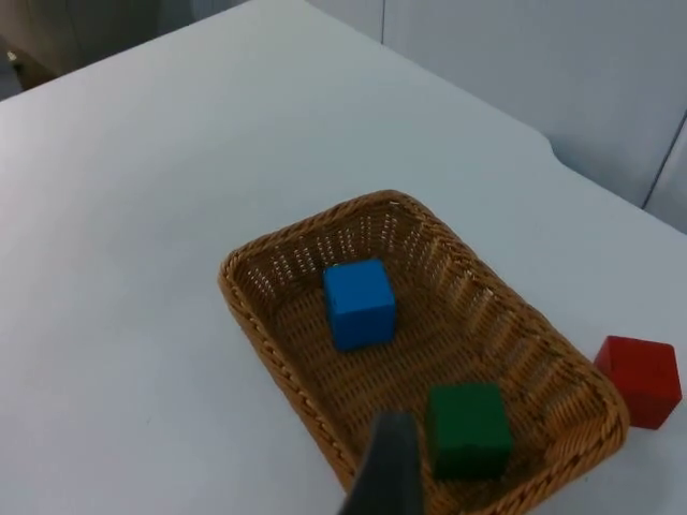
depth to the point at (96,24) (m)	1.099
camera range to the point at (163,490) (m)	0.474
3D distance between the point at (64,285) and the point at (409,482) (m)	0.575
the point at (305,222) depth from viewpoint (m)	0.566
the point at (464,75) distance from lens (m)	0.797
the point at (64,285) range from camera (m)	0.598
